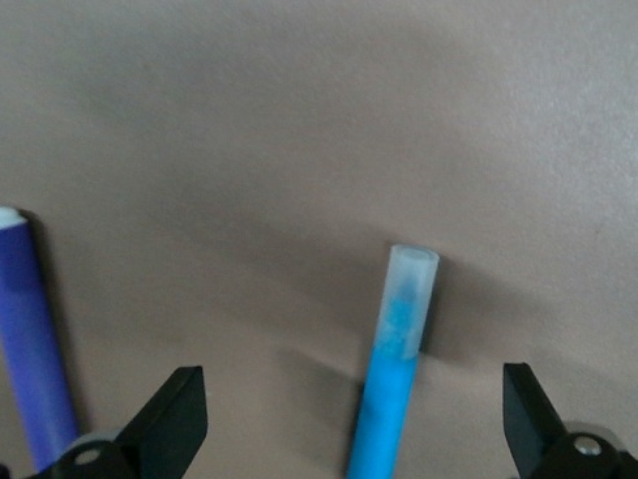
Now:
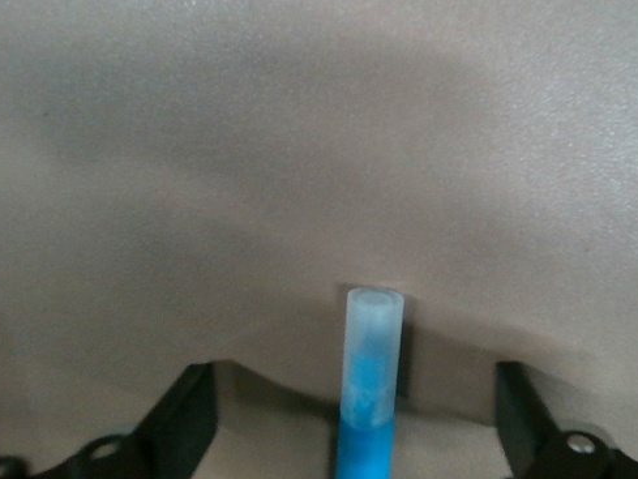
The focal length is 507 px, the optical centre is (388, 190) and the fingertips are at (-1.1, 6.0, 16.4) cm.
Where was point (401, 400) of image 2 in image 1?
[425, 342]
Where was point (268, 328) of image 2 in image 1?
[318, 270]
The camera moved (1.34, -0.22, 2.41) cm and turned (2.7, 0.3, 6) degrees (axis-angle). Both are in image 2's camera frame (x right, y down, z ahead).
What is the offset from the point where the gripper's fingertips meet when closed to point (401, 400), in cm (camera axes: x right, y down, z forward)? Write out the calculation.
Match in image 1: (425, 342)
Lens distortion: small
Corrected for the turn = (425, 342) rotated by (-2.7, -0.3, -6) degrees = (440, 364)
Disparity in x = 440 - 401 = 39 px
Pixels from centre = 440 - 388 = 52 px
Depth = (focal length · move right - pixels from centre · move ahead) / disparity = (507 · 1.34 - 52 · 2.41) / 39 = (679.38 - 125.32) / 39 = 554.06 / 39 = 14.2 cm
Right of the camera = (x - centre x) · depth / focal length = (401 - 388) · 14.2 / 507 = 0.4 cm
Down from the camera = (y - centre y) · depth / focal length = (400 - 190) · 14.2 / 507 = 5.9 cm
Offset = (right, down, depth) - fingertips = (0.4, 5.9, 14.2) - (-1.1, 6.0, 16.4) = (1.5, -0.1, -2.2) cm
Between the fingers? yes
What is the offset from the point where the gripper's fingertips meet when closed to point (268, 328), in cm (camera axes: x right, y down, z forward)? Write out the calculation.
Match in image 1: (318, 270)
Lens distortion: small
Corrected for the turn = (318, 270) rotated by (-2.7, -0.3, -6) degrees = (325, 302)
Disparity in x = 325 - 268 = 57 px
Pixels from centre = 325 - 388 = -63 px
Depth = (focal length · move right - pixels from centre · move ahead) / disparity = (507 · 1.34 - (-63) · 2.41) / 57 = (679.38 - (-151.83)) / 57 = 831.21 / 57 = 14.6 cm
Right of the camera = (x - centre x) · depth / focal length = (268 - 388) · 14.6 / 507 = -3.5 cm
Down from the camera = (y - centre y) · depth / focal length = (328 - 190) · 14.6 / 507 = 4.0 cm
Offset = (right, down, depth) - fingertips = (-3.5, 4.0, 14.6) - (-1.1, 6.0, 16.4) = (-2.4, -2.0, -1.8) cm
Between the fingers? no
